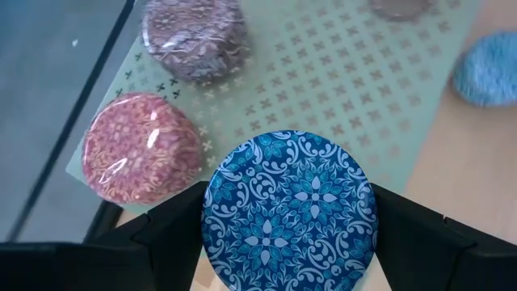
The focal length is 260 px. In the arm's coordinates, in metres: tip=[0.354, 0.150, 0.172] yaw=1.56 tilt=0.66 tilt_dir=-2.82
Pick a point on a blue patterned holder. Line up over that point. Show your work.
Blue patterned holder: pixel (289, 217)
Going straight down, the gripper lands at: (285, 193)
Error right in the picture ≈ 0.005 m
Error up in the picture ≈ -0.010 m
Picture right, in the arm's axes = (cos(yaw), sin(yaw)) = (cos(1.56), sin(1.56)) = (0.011, 1.000)
Picture up, in the arm's axes = (-sin(yaw), cos(yaw)) = (-1.000, 0.011)
Move = error right × picture right + error up × picture up = 0.005 × (0.011, 1.000) + (-0.010) × (-1.000, 0.011) = (0.010, 0.005) m
Target = tip + move = (0.354, 0.150) + (0.010, 0.005) = (0.364, 0.155) m
Length of the move = √(0.010² + 0.005²) = 0.011 m
Lined up already (within 0.02 m)? 0.011 < 0.02, so yes
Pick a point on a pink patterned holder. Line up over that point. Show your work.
Pink patterned holder: pixel (140, 149)
Going straight down, the gripper lands at: (285, 193)
Error right in the picture ≈ -0.074 m
Error up in the picture ≈ 0.024 m
Picture right, in the arm's axes = (cos(yaw), sin(yaw)) = (cos(1.56), sin(1.56)) = (0.011, 1.000)
Picture up, in the arm's axes = (-sin(yaw), cos(yaw)) = (-1.000, 0.011)
Move = error right × picture right + error up × picture up = -0.074 × (0.011, 1.000) + 0.024 × (-1.000, 0.011) = (-0.025, -0.074) m
Target = tip + move = (0.354, 0.150) + (-0.025, -0.074) = (0.329, 0.076) m
Length of the move = √((-0.025)² + (-0.074)²) = 0.078 m
Lined up already (within 0.02 m)? 0.078 ≥ 0.02, so no
